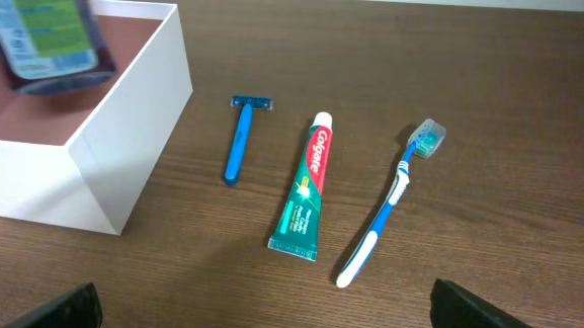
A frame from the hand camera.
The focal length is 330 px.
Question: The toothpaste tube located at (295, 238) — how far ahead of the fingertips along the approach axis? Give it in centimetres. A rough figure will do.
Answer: About 12 centimetres along the axis.

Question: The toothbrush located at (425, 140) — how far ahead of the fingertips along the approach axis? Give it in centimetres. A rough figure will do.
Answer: About 21 centimetres along the axis.

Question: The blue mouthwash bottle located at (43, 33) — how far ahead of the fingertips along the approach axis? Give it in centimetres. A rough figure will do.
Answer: About 18 centimetres along the axis.

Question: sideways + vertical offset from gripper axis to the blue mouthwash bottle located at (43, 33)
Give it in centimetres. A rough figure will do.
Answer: Move the gripper 15 centimetres to the left and 7 centimetres up.

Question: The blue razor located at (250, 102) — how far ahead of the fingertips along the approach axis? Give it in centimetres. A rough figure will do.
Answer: About 27 centimetres along the axis.

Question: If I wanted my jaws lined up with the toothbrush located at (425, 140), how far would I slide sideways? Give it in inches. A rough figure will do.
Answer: Probably 6 inches to the right.

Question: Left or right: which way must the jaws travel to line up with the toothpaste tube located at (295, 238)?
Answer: It's right for the toothpaste tube located at (295, 238).

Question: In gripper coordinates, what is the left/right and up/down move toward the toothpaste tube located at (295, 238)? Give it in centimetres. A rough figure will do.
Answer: In the gripper's frame, pointing the fingers straight at the toothpaste tube located at (295, 238) calls for a shift of 3 centimetres to the right and 6 centimetres down.

